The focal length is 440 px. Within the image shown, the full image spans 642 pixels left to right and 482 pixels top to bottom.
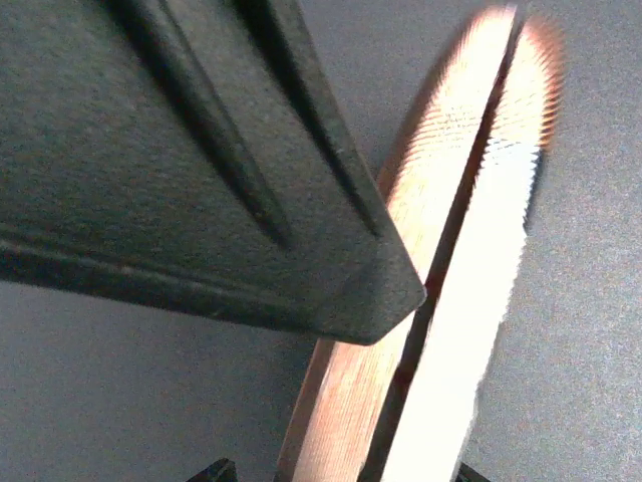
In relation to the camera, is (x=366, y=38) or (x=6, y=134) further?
(x=366, y=38)

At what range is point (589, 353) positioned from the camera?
0.426ft

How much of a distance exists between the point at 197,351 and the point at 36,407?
0.064 metres

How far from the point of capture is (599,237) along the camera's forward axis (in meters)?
0.136

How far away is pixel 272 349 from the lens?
15.0 cm

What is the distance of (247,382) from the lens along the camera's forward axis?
0.490ft

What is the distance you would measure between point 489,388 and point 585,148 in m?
0.085

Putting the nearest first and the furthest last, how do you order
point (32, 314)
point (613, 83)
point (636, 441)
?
point (636, 441) < point (613, 83) < point (32, 314)

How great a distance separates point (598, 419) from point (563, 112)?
9.9 cm

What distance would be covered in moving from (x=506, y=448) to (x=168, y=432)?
11.0 centimetres

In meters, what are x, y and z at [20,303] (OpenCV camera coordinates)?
(-0.118, 0.025, 0.174)

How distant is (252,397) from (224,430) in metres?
0.014

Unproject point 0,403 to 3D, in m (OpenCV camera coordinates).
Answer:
(-0.119, 0.060, 0.166)

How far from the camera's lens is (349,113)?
0.162m

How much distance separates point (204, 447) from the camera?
0.484 feet

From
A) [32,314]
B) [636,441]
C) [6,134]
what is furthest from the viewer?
[32,314]

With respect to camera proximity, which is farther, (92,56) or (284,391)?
(284,391)

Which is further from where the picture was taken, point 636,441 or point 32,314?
point 32,314

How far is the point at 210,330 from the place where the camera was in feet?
0.515

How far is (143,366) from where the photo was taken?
15.8cm

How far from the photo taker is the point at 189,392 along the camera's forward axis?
153 millimetres

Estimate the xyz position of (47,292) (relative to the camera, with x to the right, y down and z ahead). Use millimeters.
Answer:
(-107, 20, 174)
